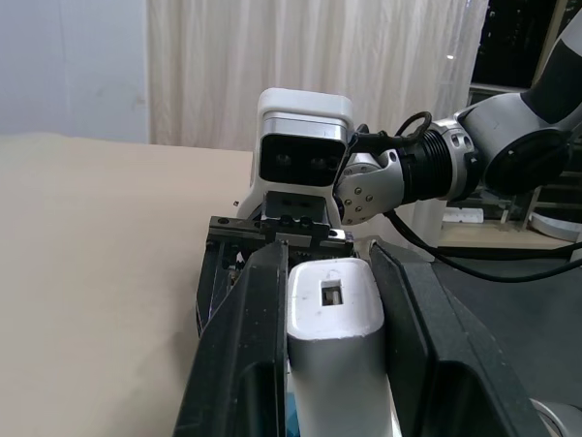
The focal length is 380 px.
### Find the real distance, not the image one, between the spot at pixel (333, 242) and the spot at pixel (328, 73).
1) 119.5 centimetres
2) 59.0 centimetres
1)

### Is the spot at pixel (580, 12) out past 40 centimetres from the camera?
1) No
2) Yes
1)

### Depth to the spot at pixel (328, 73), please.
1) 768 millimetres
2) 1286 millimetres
2)

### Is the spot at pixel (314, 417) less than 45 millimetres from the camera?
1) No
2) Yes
1)

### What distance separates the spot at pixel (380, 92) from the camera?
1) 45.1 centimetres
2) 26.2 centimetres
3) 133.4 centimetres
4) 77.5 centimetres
3)

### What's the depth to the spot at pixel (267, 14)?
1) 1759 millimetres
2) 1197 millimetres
2)

